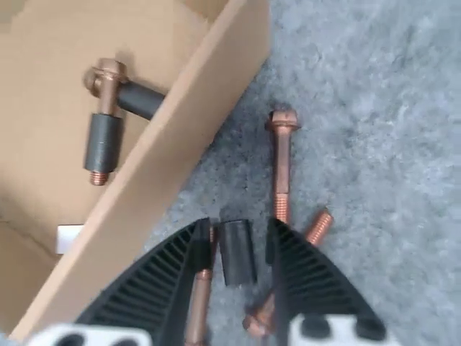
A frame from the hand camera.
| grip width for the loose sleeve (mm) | 18 |
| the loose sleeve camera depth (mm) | 175 |
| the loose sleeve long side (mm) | 34 |
